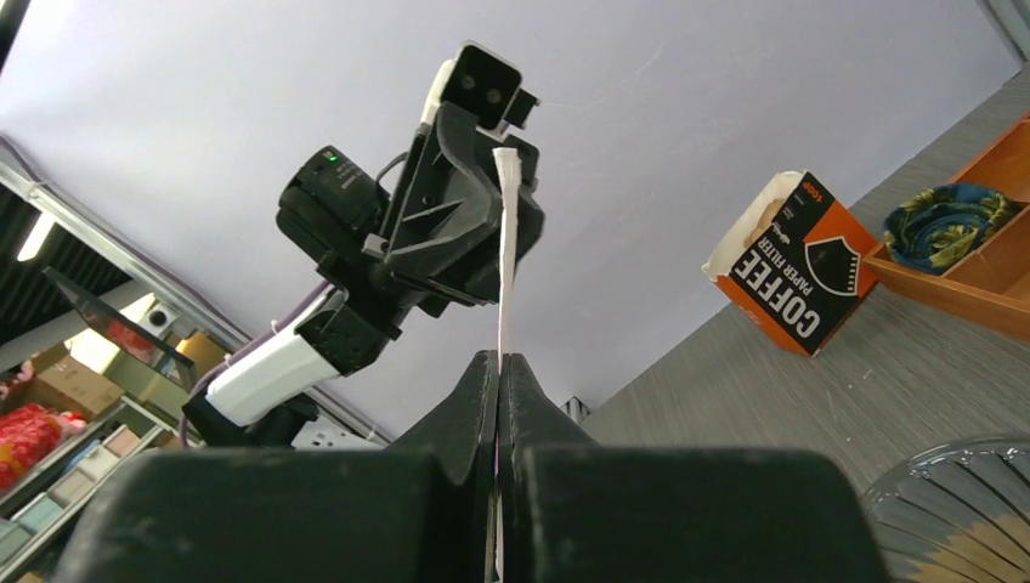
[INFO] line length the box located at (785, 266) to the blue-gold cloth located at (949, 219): 134 mm.
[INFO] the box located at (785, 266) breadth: 142 mm.
